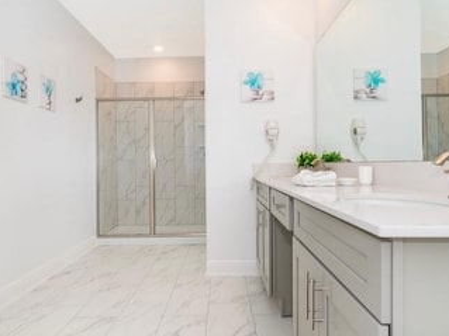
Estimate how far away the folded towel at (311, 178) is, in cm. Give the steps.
Endpoints: (292, 177), (337, 179)
Real size ≈ 25.6 cm
Apparent size = √((337 − 292)² + (179 − 177)²) = 45 px
Focal length ≈ 370 px
Distance = focal length × real size ÷ apparent size = 370 × 25.6 ÷ 45 = 210.5 cm
